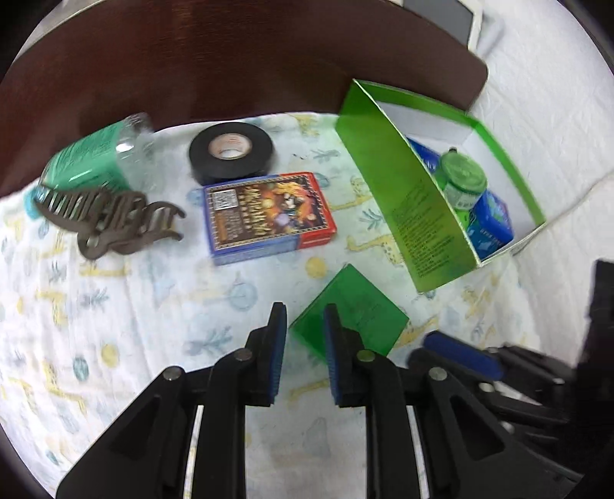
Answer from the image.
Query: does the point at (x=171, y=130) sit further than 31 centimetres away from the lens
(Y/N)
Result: N
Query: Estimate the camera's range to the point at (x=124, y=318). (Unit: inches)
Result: 4.6 inches
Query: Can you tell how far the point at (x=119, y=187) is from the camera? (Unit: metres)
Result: 0.124 metres
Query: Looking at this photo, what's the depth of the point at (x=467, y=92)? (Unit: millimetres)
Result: 235 millimetres
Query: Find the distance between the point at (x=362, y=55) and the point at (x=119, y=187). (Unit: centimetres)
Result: 24.1 centimetres
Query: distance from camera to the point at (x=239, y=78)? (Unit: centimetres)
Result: 15.5 centimetres
